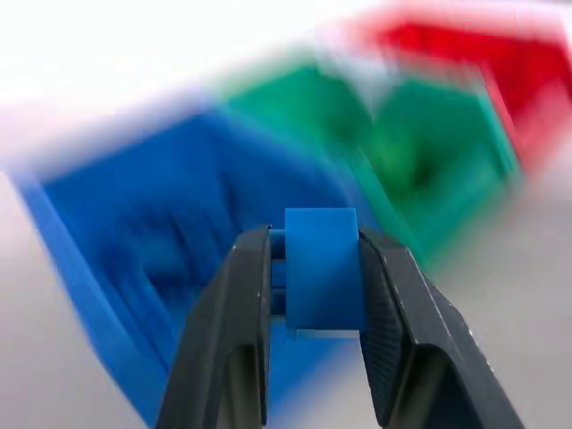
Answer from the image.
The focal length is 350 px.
> Where along the depth axis is pixel (456, 323), counting from the camera?
6.0 centimetres
> Depth of pixel (307, 244) from the viewer?
8.6 centimetres
> Report the depth value at the small blue block seen at (322, 269). Not visible? Then just say "missing".
8.3 centimetres
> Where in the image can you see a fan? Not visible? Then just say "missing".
missing
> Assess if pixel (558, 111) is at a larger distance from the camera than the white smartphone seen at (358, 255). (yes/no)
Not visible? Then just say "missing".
missing
